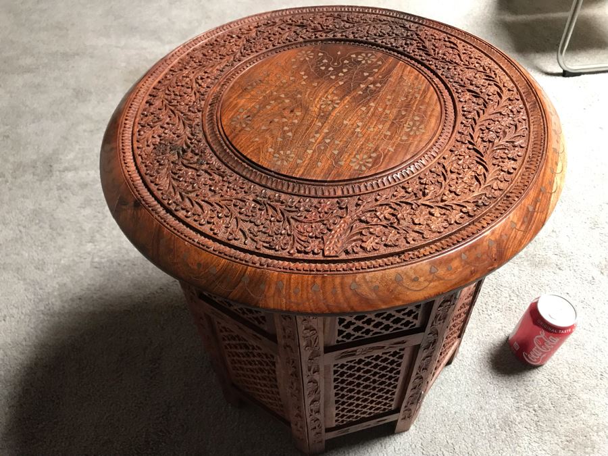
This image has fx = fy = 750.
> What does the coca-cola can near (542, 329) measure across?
0.065m
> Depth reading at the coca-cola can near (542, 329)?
0.994m
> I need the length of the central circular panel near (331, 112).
0.244m
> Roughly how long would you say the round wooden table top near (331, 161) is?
0.479m
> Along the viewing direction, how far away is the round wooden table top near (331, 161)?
0.771m
